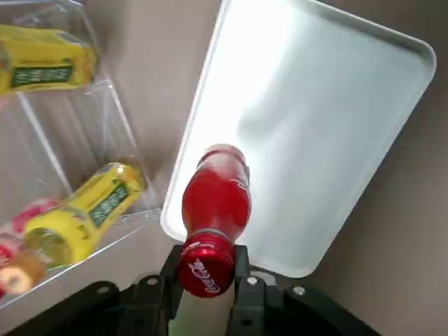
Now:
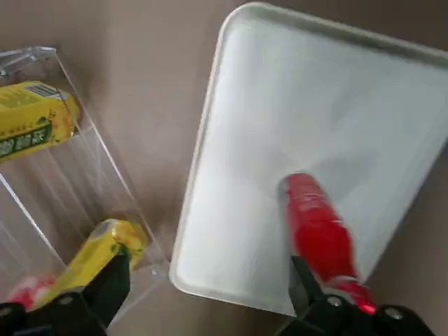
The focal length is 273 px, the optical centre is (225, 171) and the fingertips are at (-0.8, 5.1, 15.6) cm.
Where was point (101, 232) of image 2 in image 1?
[105, 171]
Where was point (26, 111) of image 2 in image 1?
[55, 50]
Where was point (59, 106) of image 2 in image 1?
[79, 53]
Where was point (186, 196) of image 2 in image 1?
[181, 150]
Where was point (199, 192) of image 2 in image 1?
[192, 148]
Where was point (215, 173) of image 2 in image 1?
[207, 132]
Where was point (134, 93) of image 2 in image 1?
[146, 52]
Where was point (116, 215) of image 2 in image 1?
[119, 160]
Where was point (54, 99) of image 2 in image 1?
[76, 46]
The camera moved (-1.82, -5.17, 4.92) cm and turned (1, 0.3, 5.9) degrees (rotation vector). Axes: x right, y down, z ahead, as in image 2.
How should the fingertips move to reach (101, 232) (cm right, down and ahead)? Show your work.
Match in image 1: (105, 171)
Lens distortion: small
Without the rotation = (105, 171) rotated by (-1, -0.3, -5.9) degrees = (104, 188)
Disparity in y = 188 - 232 = -44 px
Pixels from centre = 188 - 171 = 17 px
Depth = (focal length * move down - pixels from centre * move ahead) / disparity = (273 * (-5.17) - 17 * 4.92) / (-44) = (-1411.41 - 83.64) / (-44) = -1495.05 / (-44) = 34.0 cm
Right of the camera ≈ -15.6 cm
Down from the camera ≈ 7.6 cm
Offset = (right, down, depth) - fingertips = (-15.6, 7.6, 34.0) - (-0.8, 5.1, 15.6) = (-14.8, 2.5, 18.4) cm
Would closing now pinch that exact spot? no
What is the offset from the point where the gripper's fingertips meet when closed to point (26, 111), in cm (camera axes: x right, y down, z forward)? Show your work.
Match in image 1: (55, 50)
Lens distortion: small
Without the rotation = (55, 50) rotated by (-1, -0.3, -5.9) degrees = (43, 73)
Disparity in y = 73 - 111 = -38 px
Pixels from centre = 73 - 171 = -98 px
Depth = (focal length * move down - pixels from centre * move ahead) / disparity = (273 * (-5.17) - (-98) * 4.92) / (-38) = (-1411.41 - (-482.16)) / (-38) = -929.25 / (-38) = 24.5 cm
Right of the camera ≈ -18.1 cm
Down from the camera ≈ -5.5 cm
Offset = (right, down, depth) - fingertips = (-18.1, -5.5, 24.5) - (-0.8, 5.1, 15.6) = (-17.3, -10.6, 8.9) cm
Would closing now pinch that exact spot? no
